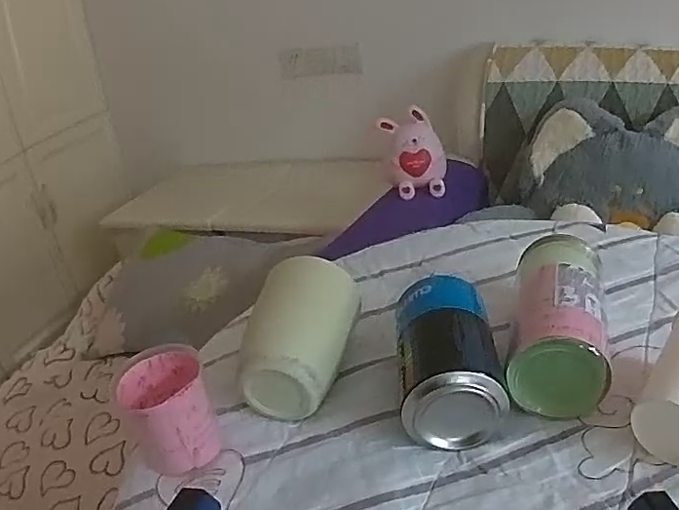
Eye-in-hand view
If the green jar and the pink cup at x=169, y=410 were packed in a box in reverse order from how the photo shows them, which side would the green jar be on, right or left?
Left
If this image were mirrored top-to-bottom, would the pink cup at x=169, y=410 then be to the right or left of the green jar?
Left
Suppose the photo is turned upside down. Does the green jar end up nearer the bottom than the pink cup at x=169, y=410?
Yes
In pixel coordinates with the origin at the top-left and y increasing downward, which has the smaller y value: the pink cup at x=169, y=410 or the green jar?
The green jar
